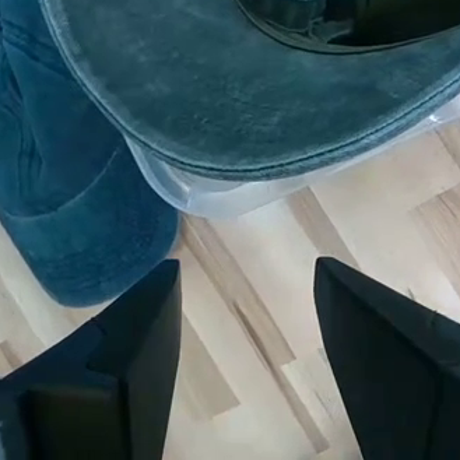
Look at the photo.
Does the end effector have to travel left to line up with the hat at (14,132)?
yes
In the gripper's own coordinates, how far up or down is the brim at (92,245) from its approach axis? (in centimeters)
8.3 down
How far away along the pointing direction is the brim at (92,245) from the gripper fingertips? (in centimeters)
20.1
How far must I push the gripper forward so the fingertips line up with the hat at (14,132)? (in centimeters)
19.5
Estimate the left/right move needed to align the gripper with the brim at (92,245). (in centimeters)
9.9 left
